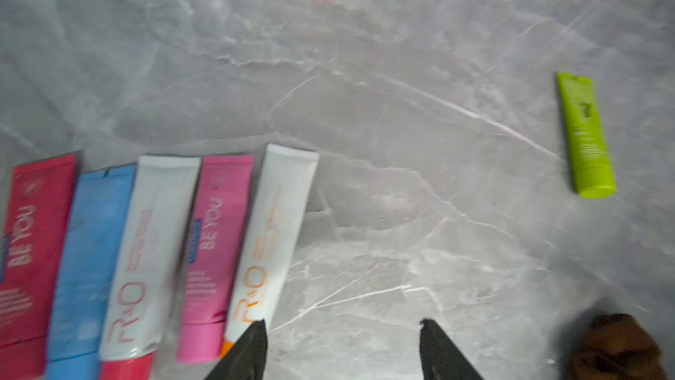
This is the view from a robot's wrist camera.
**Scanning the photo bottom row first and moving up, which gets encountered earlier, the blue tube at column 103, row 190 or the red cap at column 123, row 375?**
The red cap

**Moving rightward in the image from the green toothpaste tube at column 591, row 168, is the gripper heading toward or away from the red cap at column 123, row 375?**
Away from

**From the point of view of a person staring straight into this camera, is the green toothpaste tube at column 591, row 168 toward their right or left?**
Left

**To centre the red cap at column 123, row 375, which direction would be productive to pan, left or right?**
Left

